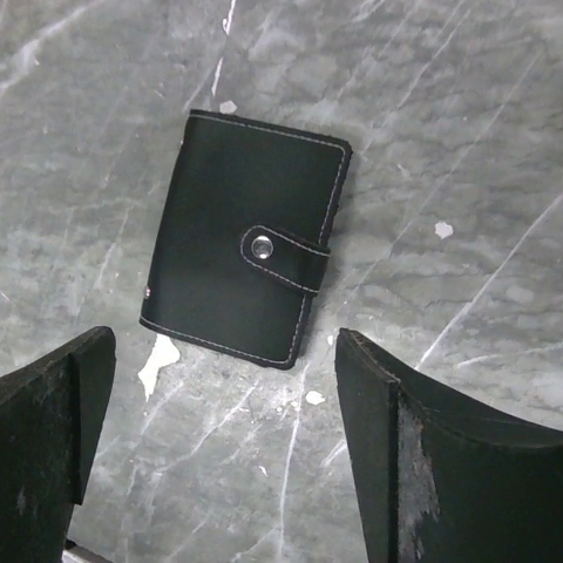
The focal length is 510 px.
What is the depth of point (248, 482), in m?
0.253
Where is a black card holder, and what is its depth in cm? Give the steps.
Position in the image: (239, 258)
Edge pixels: (218, 349), (272, 125)
Apparent size = √((272 - 218)² + (349 - 125)²) = 230 px
Actual size ≈ 10.3 cm
Distance = focal length · actual size / apparent size = 510 · 10.3 / 230 = 22.8 cm
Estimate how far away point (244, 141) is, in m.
0.224
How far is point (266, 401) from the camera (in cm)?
24.6
